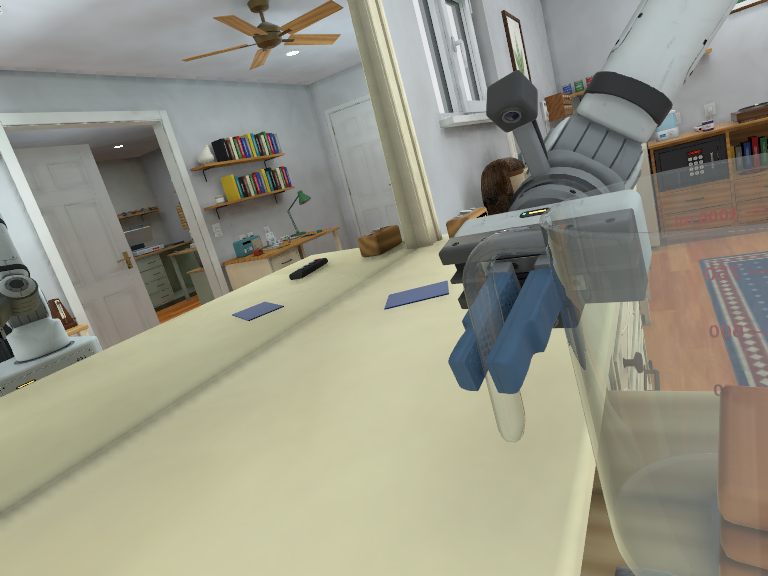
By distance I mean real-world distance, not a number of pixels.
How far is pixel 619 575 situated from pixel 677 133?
160.89 inches

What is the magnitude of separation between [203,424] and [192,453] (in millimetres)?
68

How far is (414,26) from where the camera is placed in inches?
65.39

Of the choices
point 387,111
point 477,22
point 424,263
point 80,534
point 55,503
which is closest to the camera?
point 80,534

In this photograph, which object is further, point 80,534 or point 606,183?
point 80,534

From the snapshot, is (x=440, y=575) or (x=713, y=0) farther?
(x=713, y=0)

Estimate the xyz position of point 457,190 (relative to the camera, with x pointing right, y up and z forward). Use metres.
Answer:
(0.301, 0.399, 1.829)

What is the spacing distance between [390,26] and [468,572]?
1622mm

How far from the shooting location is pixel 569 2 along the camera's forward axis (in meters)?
3.894

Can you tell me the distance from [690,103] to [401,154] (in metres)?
3.708

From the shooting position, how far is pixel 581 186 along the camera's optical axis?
283mm

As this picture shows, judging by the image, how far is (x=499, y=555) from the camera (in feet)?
0.846

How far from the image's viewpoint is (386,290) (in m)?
0.946

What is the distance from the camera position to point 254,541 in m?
0.327

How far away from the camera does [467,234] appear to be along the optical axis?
295 millimetres

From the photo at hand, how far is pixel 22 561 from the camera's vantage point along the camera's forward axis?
0.384 m

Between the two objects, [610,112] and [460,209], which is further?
[460,209]

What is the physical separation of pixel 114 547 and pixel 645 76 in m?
0.542

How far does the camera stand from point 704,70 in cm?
362.0

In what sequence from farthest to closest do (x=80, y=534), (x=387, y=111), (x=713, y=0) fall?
(x=387, y=111) > (x=80, y=534) > (x=713, y=0)

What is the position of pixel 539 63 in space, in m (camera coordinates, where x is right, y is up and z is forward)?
(1.258, 1.816, 3.614)

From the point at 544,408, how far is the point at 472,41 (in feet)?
8.358

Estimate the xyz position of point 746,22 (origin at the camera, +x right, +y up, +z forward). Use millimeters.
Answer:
(2767, 2027, 3410)
